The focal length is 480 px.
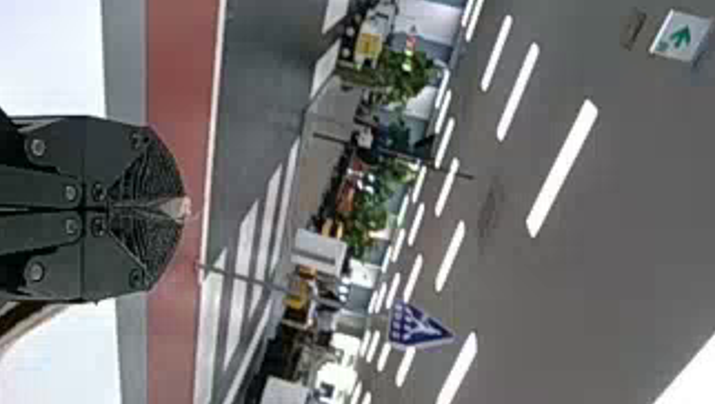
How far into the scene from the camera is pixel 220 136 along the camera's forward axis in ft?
11.90

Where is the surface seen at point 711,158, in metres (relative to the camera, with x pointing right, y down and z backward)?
(1.737, -0.213, -2.391)

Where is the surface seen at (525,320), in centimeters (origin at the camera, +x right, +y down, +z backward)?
(144.1, 102.5, -416.3)

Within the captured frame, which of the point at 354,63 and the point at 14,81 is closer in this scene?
the point at 14,81

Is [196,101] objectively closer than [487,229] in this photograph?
Yes

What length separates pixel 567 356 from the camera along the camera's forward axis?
3264 mm

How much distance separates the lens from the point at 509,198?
18.189 ft

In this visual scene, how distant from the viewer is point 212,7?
2.85 m

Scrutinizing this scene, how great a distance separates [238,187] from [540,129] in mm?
3134

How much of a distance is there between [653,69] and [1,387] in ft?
12.00

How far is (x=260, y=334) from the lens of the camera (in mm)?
7955

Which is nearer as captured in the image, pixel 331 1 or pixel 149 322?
pixel 149 322

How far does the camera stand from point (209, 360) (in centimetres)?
513.0

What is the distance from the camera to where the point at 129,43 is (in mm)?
2034

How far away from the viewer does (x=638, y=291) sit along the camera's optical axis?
268.6 cm

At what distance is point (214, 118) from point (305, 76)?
2903mm

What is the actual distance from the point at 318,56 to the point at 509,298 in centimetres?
408.6

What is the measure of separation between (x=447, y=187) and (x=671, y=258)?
720.5 cm

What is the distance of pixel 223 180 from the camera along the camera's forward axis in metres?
3.94

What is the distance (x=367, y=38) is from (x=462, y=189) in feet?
10.31

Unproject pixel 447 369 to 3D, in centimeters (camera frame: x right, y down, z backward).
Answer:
(115.7, 217.1, -621.7)

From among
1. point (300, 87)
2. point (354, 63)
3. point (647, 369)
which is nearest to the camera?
point (647, 369)

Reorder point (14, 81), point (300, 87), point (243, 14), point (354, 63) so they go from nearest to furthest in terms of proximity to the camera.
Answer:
1. point (14, 81)
2. point (243, 14)
3. point (300, 87)
4. point (354, 63)
